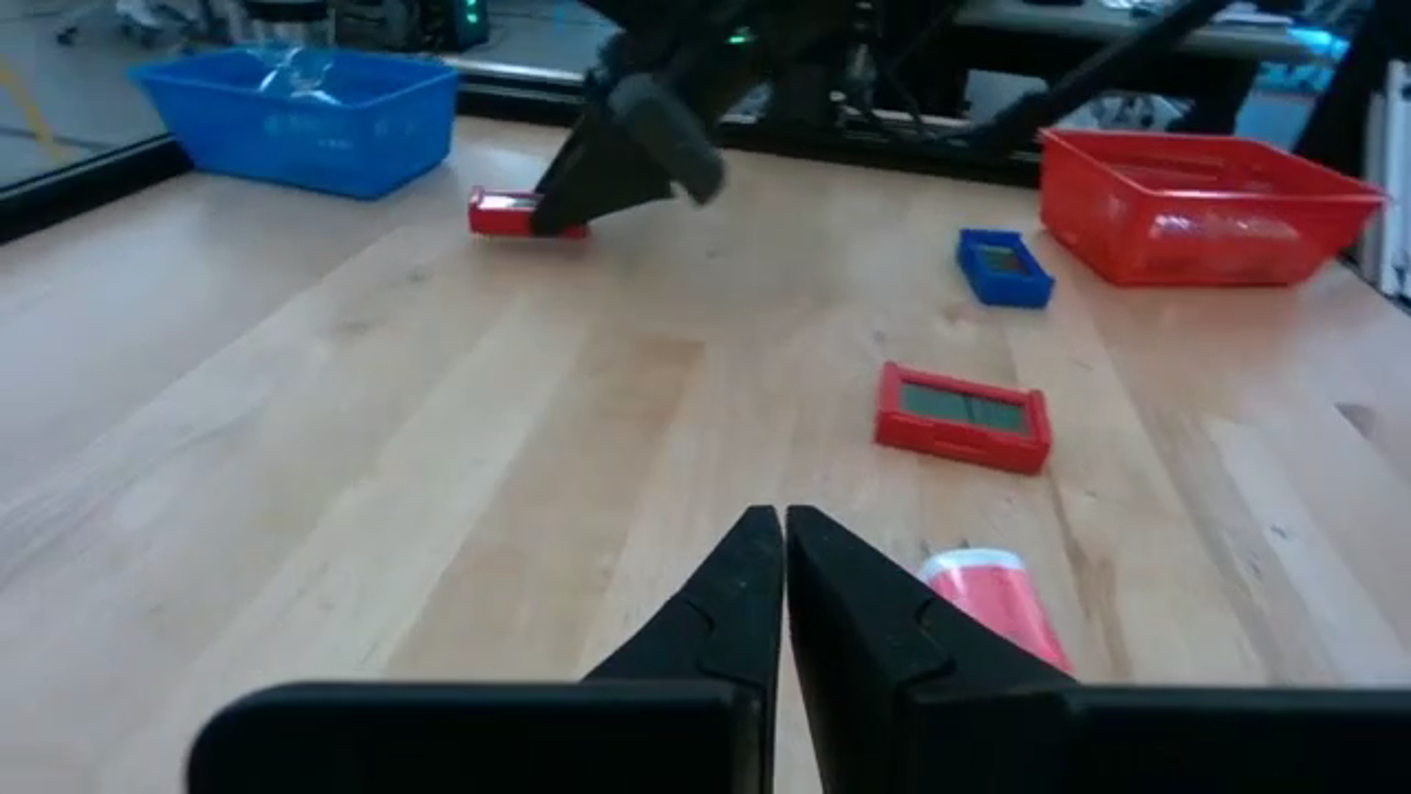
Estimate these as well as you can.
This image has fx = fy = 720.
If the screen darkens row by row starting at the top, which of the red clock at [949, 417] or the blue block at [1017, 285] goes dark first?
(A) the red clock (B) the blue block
B
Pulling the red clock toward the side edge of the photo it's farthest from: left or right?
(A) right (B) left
B
